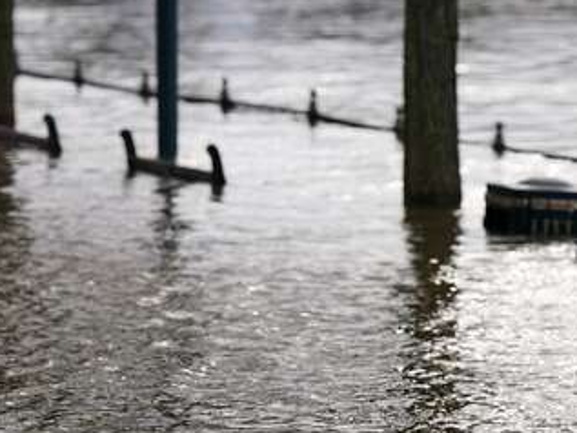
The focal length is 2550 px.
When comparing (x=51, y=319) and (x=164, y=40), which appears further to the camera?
(x=164, y=40)

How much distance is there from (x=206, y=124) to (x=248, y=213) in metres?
10.4

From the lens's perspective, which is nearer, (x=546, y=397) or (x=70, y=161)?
(x=546, y=397)

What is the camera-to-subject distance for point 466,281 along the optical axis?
2557 centimetres

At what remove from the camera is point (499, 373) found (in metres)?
21.1

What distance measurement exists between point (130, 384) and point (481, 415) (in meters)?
2.99

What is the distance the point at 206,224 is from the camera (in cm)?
2930

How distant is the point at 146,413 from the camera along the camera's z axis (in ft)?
64.6

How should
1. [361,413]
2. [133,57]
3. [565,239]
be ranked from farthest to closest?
[133,57], [565,239], [361,413]

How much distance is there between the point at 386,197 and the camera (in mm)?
31596

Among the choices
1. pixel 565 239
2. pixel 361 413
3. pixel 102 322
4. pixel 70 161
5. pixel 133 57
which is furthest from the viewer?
pixel 133 57

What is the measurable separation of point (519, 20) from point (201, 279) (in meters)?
45.1

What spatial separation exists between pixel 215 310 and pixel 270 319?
698 millimetres

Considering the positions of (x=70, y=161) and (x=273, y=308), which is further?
(x=70, y=161)

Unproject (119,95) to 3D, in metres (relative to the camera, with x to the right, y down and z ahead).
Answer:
(-3.06, -2.19, 46.09)

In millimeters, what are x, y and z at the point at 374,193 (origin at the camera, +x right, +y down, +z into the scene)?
(1068, -284, 31981)

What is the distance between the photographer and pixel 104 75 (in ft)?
179

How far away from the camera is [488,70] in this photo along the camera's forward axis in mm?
55235

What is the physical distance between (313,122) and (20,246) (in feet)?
43.0

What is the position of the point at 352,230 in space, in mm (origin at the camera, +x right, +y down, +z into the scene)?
(720, 154, 28939)

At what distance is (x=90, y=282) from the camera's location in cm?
2553

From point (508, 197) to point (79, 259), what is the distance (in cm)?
488

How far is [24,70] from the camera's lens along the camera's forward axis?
2044 inches
